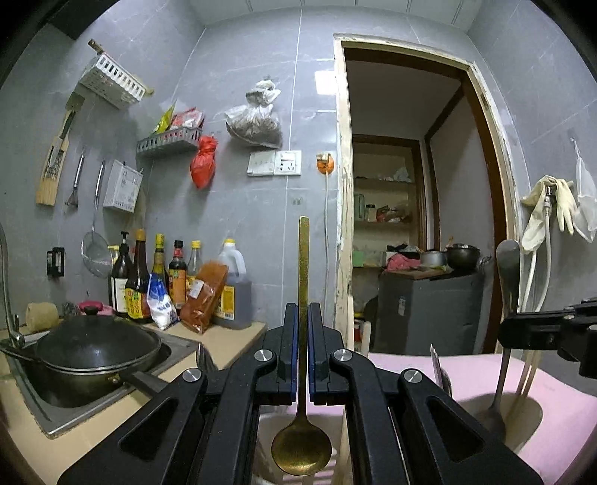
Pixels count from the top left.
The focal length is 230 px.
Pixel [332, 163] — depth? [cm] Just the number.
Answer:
67
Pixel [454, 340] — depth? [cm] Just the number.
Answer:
95
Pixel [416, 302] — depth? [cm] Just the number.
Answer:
97
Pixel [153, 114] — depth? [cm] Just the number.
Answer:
69
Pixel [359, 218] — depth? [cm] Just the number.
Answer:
194
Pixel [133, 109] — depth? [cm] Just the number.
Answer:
57
